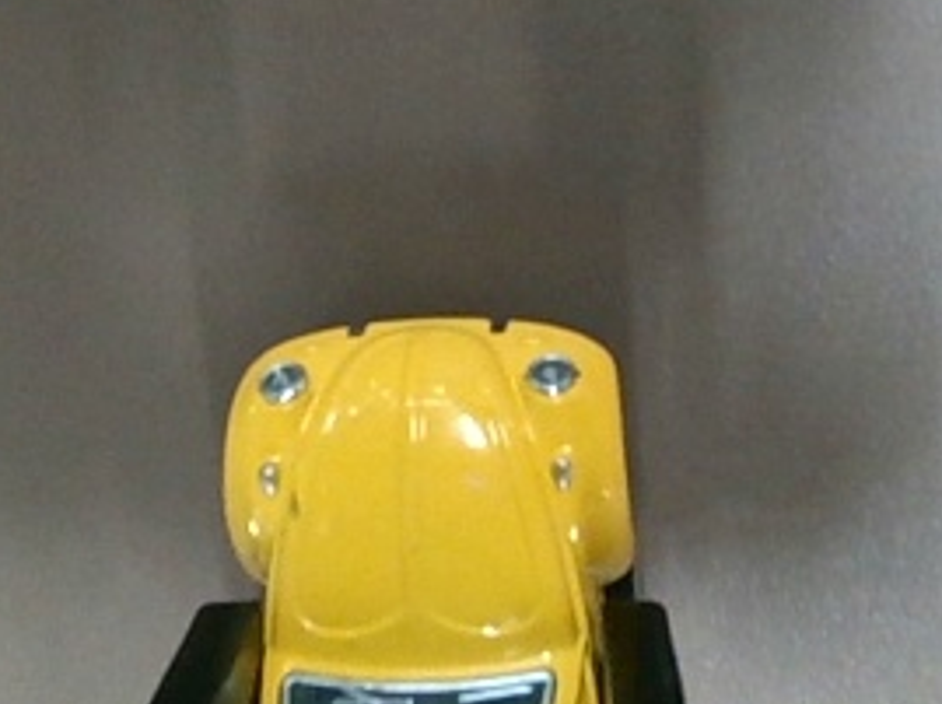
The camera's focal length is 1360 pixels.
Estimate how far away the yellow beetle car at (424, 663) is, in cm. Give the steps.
Real size: about 3.3 cm
Edge pixels: (264, 663), (600, 663)
Apparent size = 600 - 264 = 336 px
Depth = focal length * real size / apparent size = 1360 * 3.3 / 336 = 13.4 cm
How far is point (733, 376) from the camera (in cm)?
16.4
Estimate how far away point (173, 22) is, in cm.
16.4
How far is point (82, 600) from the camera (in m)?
0.174
